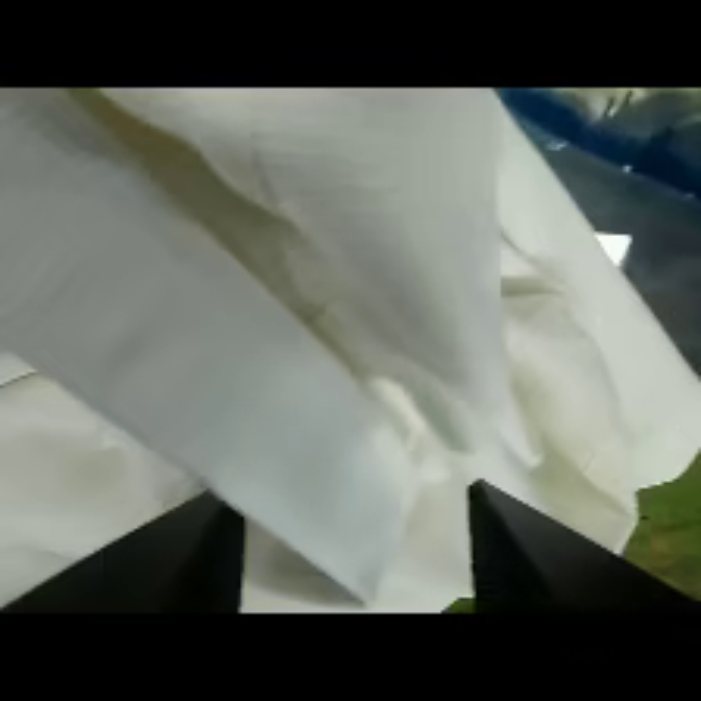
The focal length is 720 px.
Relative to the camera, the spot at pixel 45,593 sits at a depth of 11.1 centimeters.
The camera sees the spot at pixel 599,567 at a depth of 12.1 centimeters.
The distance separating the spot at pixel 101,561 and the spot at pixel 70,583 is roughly 0.9 centimeters.
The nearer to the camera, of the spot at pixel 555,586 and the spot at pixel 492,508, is the spot at pixel 555,586.
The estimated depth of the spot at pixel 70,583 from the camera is 11.4 centimeters.
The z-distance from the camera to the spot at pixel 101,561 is 12.3 centimeters.
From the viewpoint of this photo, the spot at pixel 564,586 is 12.3 centimeters away.
